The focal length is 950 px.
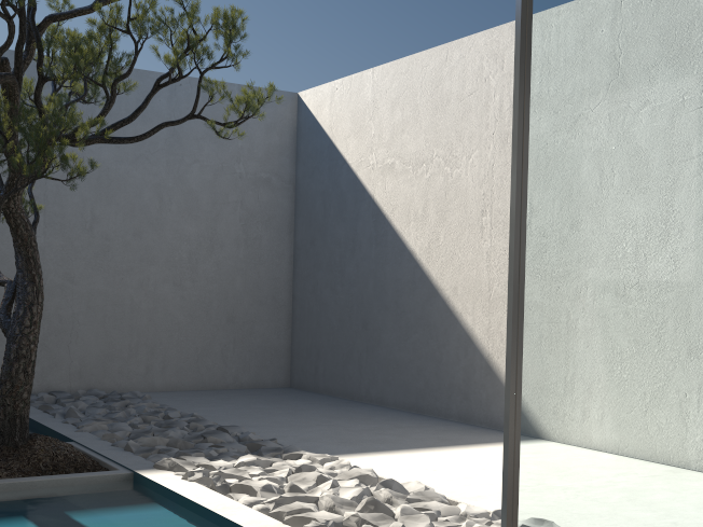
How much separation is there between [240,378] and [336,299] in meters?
1.21

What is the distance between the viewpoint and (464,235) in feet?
22.4

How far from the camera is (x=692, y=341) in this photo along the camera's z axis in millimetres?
2987

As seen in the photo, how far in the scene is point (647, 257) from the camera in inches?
113

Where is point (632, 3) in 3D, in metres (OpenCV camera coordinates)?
(0.82, -0.76, 2.85)

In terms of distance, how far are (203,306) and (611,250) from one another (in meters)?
6.01

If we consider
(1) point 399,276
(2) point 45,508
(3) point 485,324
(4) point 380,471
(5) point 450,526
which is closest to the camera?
(5) point 450,526

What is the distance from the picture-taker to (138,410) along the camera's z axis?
6.70 metres

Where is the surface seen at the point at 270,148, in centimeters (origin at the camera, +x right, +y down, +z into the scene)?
(-75, -106, 880)

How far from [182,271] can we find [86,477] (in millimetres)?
3934

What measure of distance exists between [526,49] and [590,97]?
276 millimetres

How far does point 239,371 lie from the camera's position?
860 centimetres

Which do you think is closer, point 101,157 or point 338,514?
point 338,514

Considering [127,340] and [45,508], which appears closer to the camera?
[45,508]

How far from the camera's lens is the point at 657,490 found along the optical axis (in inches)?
114

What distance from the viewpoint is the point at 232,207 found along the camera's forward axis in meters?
8.59

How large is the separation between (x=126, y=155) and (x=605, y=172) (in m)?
5.94

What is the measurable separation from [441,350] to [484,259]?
0.80 m

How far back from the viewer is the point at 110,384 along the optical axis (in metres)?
7.96

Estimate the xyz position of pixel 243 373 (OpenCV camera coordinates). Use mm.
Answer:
(-986, 1000, 8620)

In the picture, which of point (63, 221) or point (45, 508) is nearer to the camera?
point (45, 508)

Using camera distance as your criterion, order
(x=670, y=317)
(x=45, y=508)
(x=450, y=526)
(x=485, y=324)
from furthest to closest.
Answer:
1. (x=485, y=324)
2. (x=45, y=508)
3. (x=450, y=526)
4. (x=670, y=317)

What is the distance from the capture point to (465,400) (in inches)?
265
